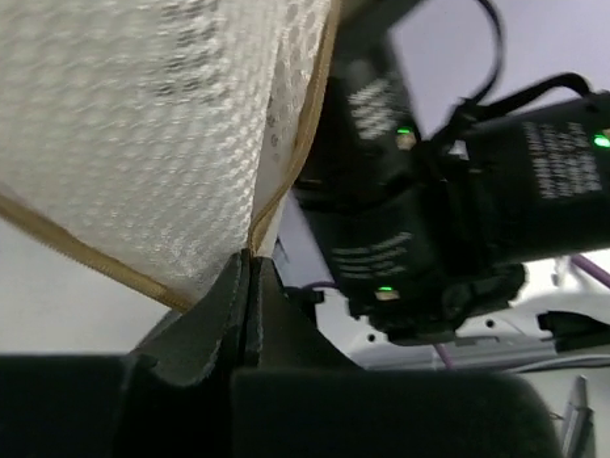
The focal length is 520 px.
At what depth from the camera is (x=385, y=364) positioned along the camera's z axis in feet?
1.73

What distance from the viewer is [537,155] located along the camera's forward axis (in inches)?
7.04

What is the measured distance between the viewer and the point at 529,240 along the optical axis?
0.19 m

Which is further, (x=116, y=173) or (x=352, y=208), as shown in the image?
(x=352, y=208)

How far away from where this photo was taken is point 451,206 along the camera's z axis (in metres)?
0.20

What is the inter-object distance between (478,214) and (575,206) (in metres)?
0.03

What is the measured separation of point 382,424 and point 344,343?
0.45 metres

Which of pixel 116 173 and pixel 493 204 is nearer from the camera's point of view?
pixel 116 173

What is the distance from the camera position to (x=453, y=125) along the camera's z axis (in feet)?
0.66

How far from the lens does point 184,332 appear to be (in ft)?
0.29

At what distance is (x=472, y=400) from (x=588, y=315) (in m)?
0.42

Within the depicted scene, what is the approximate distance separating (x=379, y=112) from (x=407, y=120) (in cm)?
1.5

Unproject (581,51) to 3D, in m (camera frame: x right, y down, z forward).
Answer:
(0.328, -0.210, 0.613)

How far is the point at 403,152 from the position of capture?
18.3 cm

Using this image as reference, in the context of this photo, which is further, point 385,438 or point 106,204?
point 106,204

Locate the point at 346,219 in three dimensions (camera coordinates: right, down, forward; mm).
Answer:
(15, -4, 194)

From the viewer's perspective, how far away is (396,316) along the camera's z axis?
230 mm

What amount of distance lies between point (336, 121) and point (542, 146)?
7.2cm

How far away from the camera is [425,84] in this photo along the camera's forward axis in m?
0.67

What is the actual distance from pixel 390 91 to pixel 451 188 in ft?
0.15

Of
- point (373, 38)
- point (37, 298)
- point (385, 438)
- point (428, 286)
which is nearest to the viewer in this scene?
point (385, 438)

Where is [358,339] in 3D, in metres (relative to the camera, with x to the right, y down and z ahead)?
(0.048, 0.099, 0.472)

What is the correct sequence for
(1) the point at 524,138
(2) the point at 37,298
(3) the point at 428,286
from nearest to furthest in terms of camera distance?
(1) the point at 524,138
(3) the point at 428,286
(2) the point at 37,298
